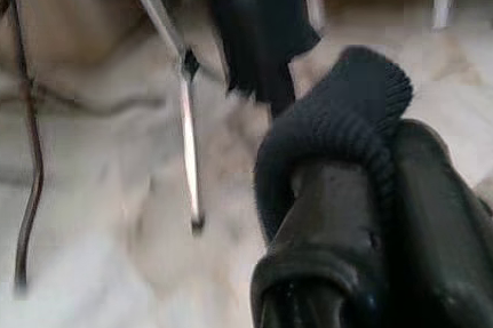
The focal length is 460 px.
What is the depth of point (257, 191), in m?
0.082
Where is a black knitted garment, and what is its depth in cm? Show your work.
Position in the image: (346, 118)
Opposite edges: (267, 135), (390, 158)
Apparent size = sqrt((390 - 267)^2 + (158 - 135)^2) = 125 px
Real size ≈ 2.1 cm
Distance = focal length * real size / apparent size = 460 * 2.1 / 125 = 7.7 cm
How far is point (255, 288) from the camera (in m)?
0.069
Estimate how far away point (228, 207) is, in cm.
104.5
